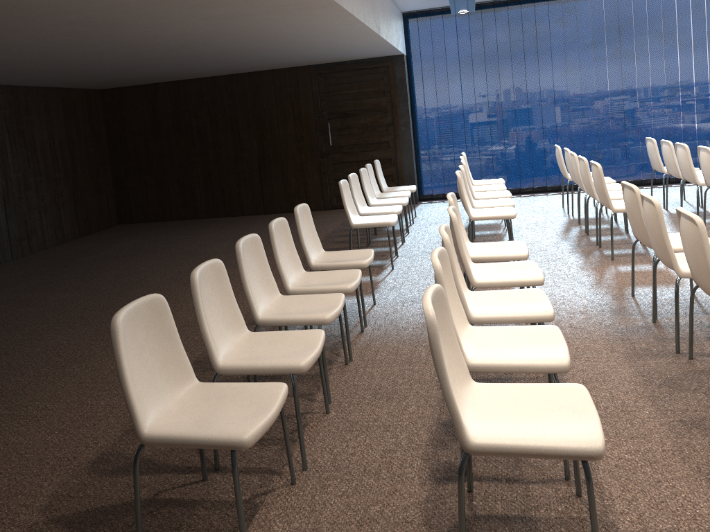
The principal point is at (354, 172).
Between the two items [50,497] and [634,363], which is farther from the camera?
[634,363]

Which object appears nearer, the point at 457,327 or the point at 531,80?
the point at 457,327

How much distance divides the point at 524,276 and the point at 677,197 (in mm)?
5786

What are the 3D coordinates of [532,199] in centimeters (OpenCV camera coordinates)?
(275, 42, 942)

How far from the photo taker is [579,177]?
6.75 meters

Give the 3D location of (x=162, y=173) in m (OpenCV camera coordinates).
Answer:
(-3.42, 0.02, 10.81)

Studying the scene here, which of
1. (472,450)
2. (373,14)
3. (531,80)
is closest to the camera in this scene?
(472,450)

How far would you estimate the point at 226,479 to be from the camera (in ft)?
8.78

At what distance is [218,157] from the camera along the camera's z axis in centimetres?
1057

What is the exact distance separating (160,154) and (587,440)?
389 inches

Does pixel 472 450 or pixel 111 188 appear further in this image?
pixel 111 188

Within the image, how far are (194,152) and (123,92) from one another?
1.68 meters

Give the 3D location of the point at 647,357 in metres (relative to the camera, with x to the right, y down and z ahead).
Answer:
(1.68, 1.06, 3.48)

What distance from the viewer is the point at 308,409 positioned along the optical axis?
3260 mm

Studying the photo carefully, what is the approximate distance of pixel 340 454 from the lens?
9.14ft

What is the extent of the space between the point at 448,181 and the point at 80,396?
7.27 m

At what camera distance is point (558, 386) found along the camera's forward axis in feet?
7.33

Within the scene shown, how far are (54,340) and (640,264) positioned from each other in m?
4.94

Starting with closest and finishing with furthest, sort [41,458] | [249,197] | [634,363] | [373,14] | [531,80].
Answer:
1. [41,458]
2. [634,363]
3. [373,14]
4. [531,80]
5. [249,197]

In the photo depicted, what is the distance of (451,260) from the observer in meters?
3.08

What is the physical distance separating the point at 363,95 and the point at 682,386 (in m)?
7.49

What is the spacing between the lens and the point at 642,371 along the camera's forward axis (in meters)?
3.32

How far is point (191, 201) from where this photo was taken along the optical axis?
1076 cm
